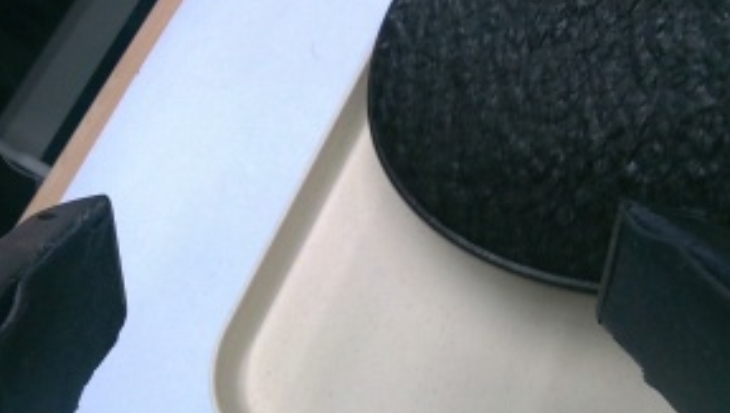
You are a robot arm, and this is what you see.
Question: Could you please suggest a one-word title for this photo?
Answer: Tray

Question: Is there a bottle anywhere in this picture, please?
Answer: No, there is no bottle in view.

Question: what depth is the point at (680, 305) at
[mm] Leave out the unit.
Answer: 80

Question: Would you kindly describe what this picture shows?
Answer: A round, black, textured object rests on a cream-coloured tray with rounded corners on a pale surface, with two dark gripper fingers at the edges of the view.

